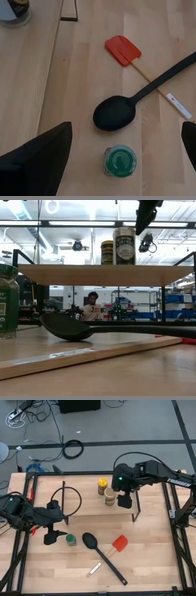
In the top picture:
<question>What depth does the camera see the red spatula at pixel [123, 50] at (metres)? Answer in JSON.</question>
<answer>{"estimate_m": 0.445}</answer>
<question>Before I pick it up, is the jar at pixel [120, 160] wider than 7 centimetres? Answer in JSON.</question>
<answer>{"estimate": false}</answer>
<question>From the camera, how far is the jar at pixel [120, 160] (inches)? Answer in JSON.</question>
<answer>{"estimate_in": 9.8}</answer>
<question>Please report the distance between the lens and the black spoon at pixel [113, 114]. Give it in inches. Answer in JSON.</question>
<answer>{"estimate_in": 14.2}</answer>
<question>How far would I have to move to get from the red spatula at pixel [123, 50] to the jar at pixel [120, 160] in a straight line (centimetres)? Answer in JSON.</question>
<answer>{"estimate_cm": 28.8}</answer>
